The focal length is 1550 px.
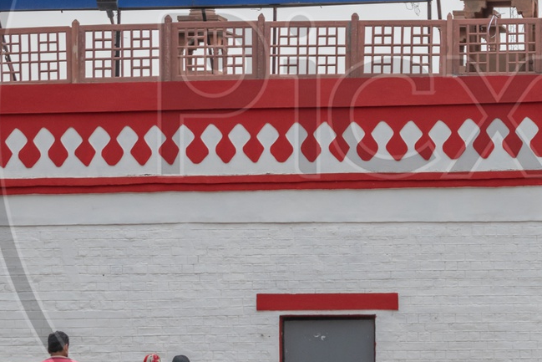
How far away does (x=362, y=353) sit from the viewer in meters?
17.7

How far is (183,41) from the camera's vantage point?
18.9 meters

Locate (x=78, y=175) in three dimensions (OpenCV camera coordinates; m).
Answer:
(-2.25, -0.07, 18.60)

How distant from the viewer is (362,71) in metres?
18.2

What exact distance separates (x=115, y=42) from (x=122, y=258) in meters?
2.65

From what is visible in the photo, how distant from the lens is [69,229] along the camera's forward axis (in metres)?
18.6

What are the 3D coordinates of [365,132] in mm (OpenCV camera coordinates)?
(1092, -561, 18002)

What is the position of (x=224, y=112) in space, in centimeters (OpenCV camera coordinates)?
(-55, -81, 1839)

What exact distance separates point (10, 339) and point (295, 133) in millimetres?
4091

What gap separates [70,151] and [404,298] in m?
4.35

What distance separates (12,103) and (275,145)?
126 inches

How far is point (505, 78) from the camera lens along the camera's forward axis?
58.0ft

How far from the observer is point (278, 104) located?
59.8 feet

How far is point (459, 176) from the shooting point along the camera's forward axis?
17.6 metres

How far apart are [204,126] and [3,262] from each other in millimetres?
2834

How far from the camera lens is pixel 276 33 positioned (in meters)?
18.6

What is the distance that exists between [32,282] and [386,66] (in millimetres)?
4832

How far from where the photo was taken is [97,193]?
18.5m
